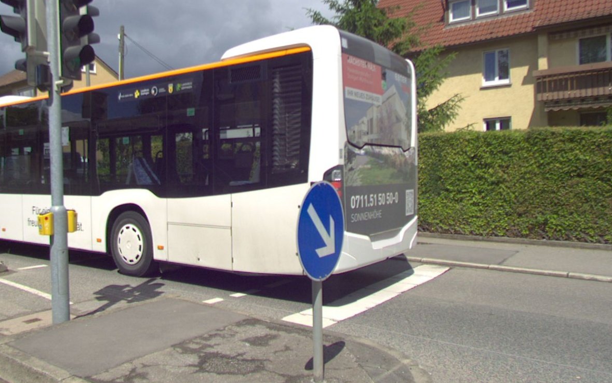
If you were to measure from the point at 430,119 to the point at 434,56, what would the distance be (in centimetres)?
83

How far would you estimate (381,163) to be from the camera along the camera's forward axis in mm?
5318

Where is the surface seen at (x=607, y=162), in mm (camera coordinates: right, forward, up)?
(4909, 9353, 479)

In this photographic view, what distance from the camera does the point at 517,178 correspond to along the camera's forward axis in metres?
10.2

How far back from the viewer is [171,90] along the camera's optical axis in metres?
6.60

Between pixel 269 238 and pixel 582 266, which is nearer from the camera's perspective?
pixel 269 238

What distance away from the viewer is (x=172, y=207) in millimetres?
6683

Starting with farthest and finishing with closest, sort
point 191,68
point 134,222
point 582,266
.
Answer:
point 582,266 → point 134,222 → point 191,68

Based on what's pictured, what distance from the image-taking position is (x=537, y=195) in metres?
9.94

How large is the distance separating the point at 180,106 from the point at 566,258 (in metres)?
6.18

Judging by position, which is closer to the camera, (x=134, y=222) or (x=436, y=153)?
(x=436, y=153)

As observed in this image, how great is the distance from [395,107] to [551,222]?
564cm

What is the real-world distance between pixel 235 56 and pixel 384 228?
2.62 metres

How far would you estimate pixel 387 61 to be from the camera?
5462 mm

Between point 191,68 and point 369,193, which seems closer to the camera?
point 369,193

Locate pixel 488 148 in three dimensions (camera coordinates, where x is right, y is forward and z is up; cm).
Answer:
(339, 1032, 81)

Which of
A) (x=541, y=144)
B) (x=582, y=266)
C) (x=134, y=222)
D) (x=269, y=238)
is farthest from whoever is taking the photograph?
(x=541, y=144)

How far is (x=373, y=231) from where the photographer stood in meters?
5.31

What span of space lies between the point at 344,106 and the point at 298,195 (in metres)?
1.05

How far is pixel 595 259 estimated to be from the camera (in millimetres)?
8494

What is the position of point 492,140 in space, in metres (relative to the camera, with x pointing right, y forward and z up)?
(3.45, 10.29, 0.94)

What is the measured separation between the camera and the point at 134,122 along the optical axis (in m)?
8.36

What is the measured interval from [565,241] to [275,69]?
6585 mm
